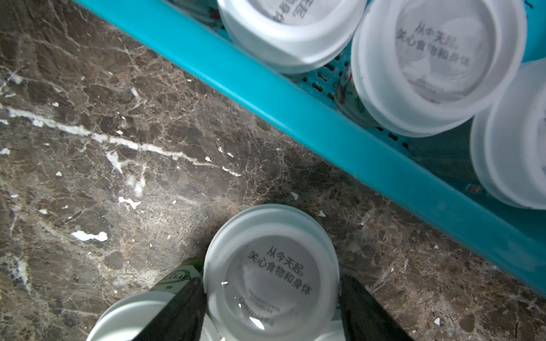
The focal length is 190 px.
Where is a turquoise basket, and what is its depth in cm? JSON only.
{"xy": [495, 242], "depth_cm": 6.5}
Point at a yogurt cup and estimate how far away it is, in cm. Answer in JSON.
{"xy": [272, 272], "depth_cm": 9.6}
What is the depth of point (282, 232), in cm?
9.2
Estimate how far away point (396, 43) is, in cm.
9.2
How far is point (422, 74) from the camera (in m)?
0.092
